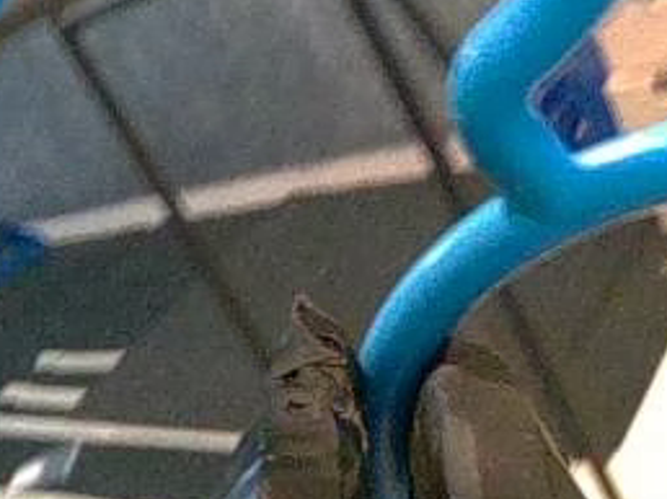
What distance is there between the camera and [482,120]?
7.5cm

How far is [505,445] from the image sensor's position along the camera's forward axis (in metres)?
0.08

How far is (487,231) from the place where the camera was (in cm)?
8.2

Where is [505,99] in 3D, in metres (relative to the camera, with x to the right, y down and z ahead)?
(0.012, -0.010, 0.073)

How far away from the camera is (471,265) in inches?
3.30

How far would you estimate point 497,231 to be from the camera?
0.267 feet

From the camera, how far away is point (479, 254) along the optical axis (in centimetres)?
8.3

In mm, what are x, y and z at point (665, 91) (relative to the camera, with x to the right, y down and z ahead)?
(447, -213, 1446)

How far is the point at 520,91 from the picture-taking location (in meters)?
0.07

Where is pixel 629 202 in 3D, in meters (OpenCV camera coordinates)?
(0.022, -0.003, 0.078)

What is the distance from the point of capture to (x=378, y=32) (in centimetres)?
77.4

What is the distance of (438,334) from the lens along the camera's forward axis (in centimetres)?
8.6
